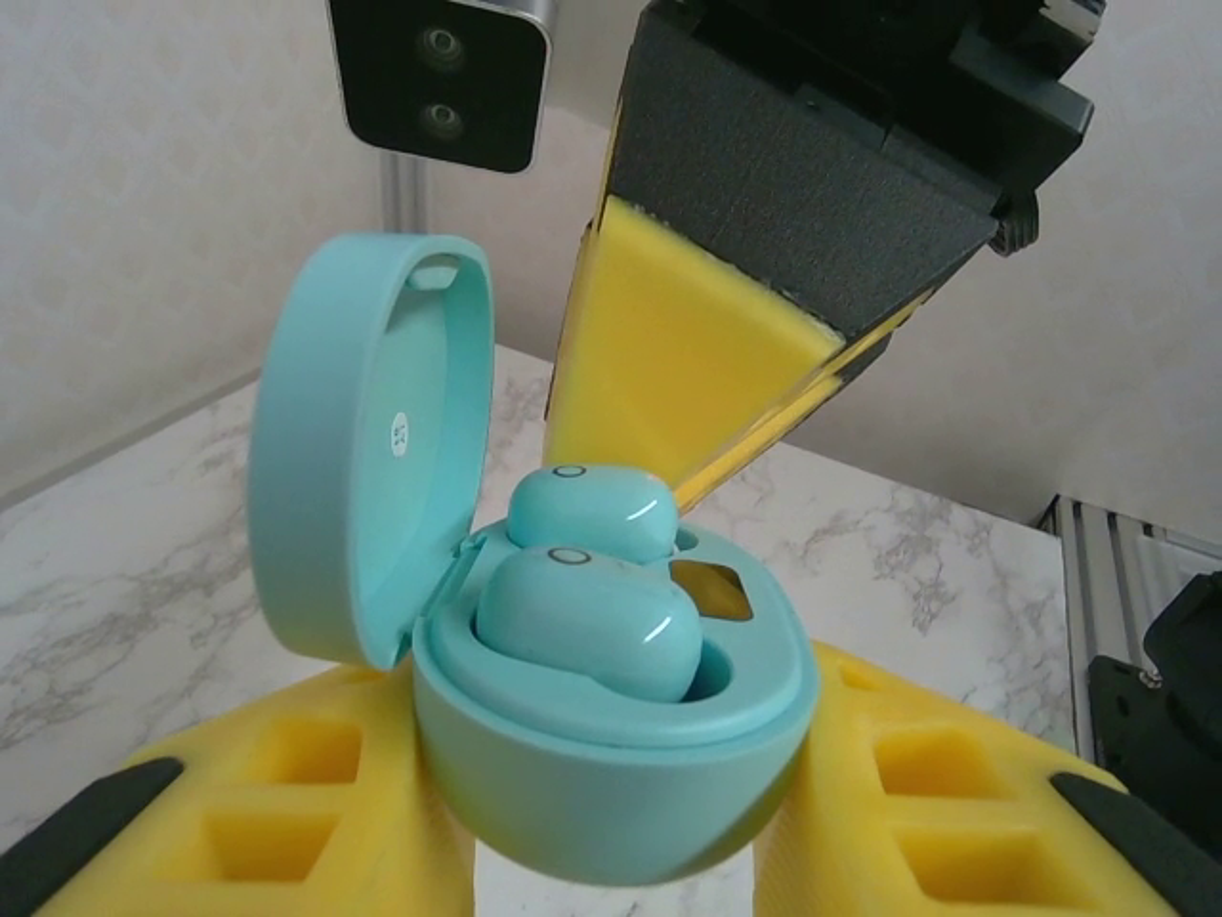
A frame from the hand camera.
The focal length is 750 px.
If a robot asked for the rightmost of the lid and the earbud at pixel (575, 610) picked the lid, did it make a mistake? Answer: yes
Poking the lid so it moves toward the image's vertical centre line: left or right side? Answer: left
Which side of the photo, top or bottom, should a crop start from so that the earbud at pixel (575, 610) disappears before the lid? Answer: bottom
